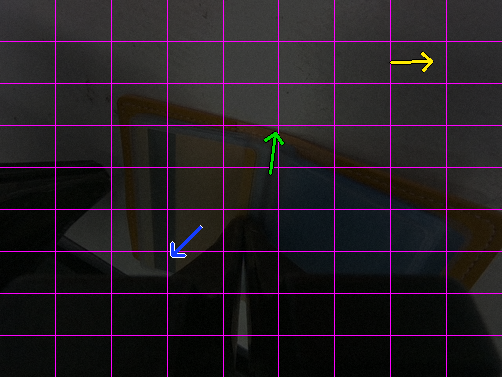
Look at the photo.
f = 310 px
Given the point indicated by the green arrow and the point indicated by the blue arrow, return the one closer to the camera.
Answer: The point indicated by the green arrow
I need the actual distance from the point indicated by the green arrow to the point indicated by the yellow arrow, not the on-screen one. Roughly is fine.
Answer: About 6 cm
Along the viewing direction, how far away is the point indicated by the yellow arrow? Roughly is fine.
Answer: About 10 cm
